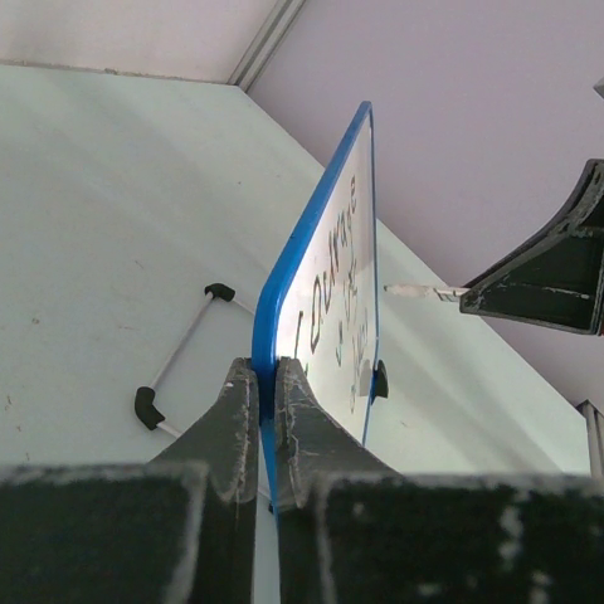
The side of the gripper that the whiteboard at (306, 315) is on is the right.
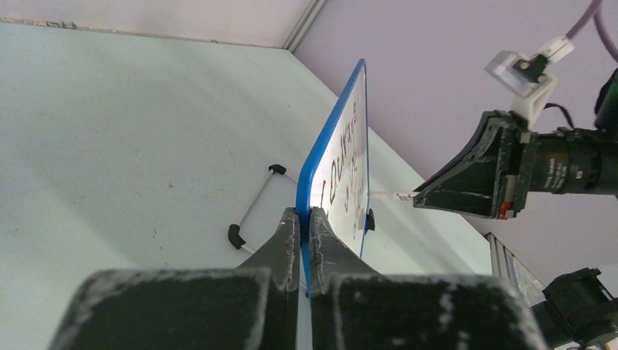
The side of the gripper that the whiteboard at (329, 160) is on is the right.
